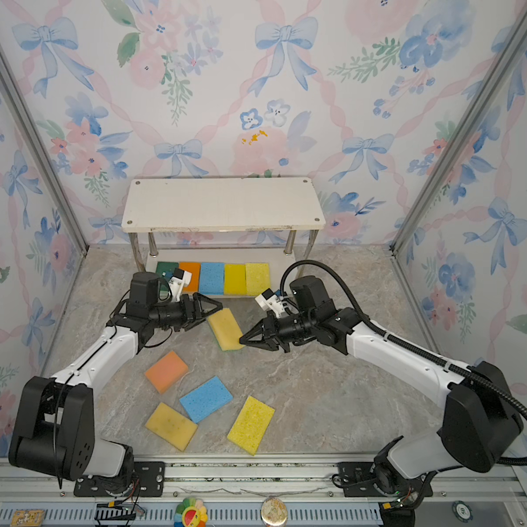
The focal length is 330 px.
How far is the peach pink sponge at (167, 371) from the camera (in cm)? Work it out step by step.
Endpoints: (153, 385), (181, 357)
Real span ≈ 10.3 cm
Span in the image = √((181 − 153)² + (385 − 357)²) = 40 px
Distance from the camera = focal length × real span ÷ span in the image = 330 × 10.3 ÷ 40 = 85.0 cm
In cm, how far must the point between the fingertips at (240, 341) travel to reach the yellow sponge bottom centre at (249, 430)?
23.5
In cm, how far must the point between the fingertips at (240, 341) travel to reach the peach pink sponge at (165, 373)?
26.9
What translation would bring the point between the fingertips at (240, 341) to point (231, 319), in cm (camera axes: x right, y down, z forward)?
-2.2, -4.7, 3.6
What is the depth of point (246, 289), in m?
1.01
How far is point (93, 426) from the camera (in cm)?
47.0
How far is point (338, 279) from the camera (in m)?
0.64
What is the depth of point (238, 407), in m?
0.86
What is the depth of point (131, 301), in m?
0.68
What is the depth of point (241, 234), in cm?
123.9
